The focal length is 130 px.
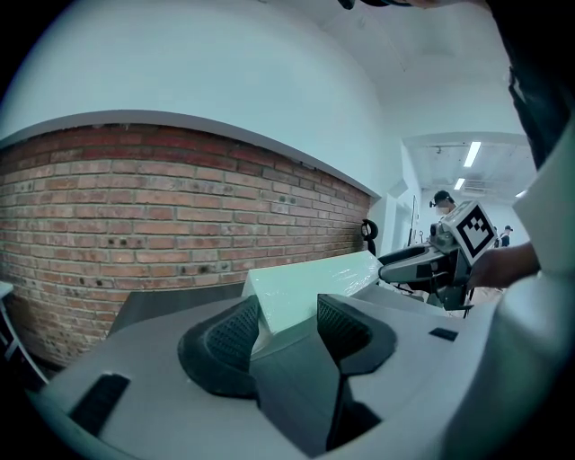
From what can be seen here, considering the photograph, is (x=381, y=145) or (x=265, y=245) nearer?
(x=265, y=245)

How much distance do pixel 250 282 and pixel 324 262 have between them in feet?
0.260

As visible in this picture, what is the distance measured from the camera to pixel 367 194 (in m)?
1.316

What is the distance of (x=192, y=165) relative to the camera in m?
0.460

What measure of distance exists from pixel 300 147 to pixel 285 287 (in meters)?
0.653

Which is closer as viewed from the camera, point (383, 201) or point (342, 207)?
point (342, 207)

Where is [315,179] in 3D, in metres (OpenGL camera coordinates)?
(0.181, 0.322, -0.857)

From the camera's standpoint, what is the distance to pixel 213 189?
1.721 feet

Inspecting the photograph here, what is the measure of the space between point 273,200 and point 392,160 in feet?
4.480

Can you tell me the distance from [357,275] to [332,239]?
3.070ft

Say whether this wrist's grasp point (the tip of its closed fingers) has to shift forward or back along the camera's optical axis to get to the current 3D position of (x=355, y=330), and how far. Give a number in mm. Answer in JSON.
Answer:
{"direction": "back", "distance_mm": 53}

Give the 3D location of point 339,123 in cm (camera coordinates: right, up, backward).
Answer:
(33.8, 69.6, -74.1)

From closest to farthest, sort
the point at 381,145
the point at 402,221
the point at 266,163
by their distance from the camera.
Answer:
the point at 266,163 → the point at 381,145 → the point at 402,221

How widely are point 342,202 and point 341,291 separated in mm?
1057

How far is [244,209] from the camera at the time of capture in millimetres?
619

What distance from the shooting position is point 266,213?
2.252 feet

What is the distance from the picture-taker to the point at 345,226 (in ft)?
3.703

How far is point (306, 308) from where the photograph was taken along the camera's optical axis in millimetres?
103

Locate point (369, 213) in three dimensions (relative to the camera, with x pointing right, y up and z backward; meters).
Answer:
(0.904, 0.161, -1.373)

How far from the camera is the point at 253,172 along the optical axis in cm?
61.8

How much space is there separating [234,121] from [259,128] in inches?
3.93

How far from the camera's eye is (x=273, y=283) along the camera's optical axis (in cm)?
10.7

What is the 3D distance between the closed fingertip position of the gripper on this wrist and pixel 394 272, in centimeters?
15.7

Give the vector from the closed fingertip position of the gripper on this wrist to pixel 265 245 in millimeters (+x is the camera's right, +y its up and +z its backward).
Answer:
(-129, -41, -594)

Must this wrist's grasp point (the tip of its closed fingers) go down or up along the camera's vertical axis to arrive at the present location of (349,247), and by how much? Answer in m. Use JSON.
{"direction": "down", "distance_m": 0.133}

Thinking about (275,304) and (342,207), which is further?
(342,207)

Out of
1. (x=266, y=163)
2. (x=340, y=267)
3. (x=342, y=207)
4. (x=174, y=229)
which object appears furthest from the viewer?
(x=342, y=207)
